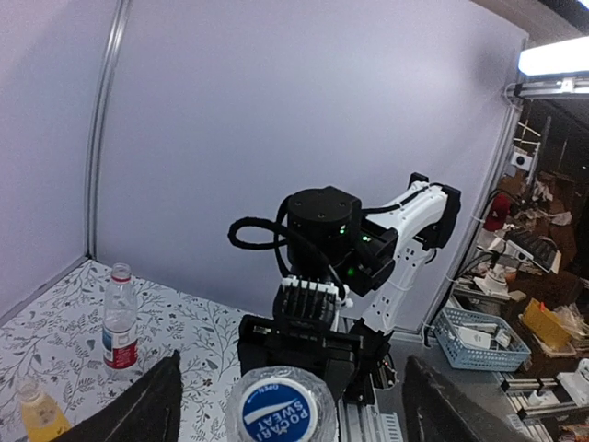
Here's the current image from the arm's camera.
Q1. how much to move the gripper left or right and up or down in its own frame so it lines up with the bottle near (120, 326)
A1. 268 mm left; 248 mm down

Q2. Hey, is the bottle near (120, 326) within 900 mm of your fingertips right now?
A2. yes

